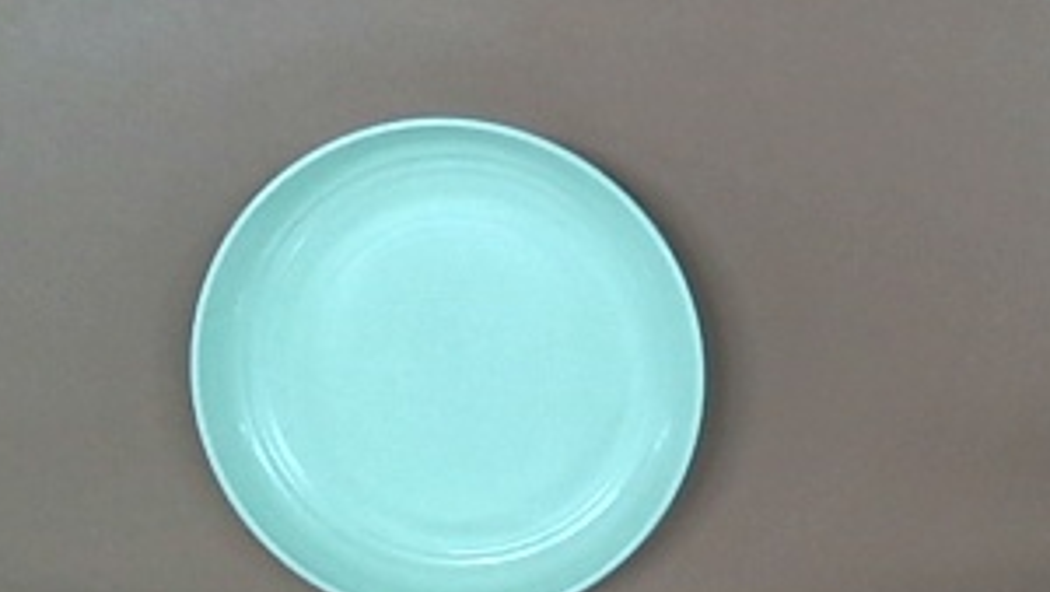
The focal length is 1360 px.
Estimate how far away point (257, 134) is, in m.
0.536
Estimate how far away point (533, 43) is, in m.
0.529
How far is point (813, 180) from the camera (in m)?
0.534
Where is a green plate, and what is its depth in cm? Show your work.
Pixel: (442, 341)
Edge pixels: (194, 371), (701, 371)
Size in the image = 701 - 194 = 507 px
Real size ~ 19.8 cm
Depth = focal length * real size / size in the image = 1360 * 19.8 / 507 = 53.1 cm
